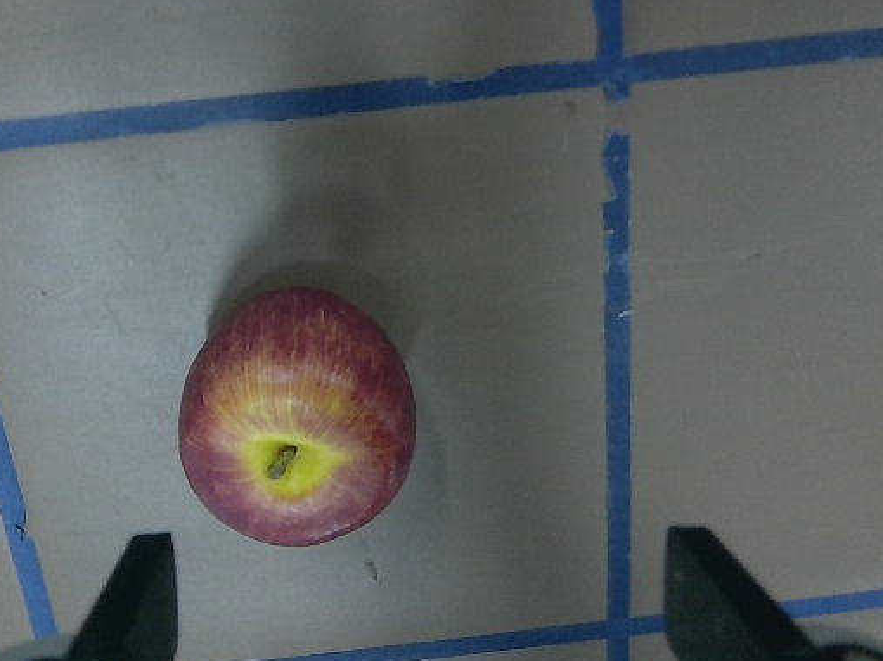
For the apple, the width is 7 cm.
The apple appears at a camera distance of 24 cm.
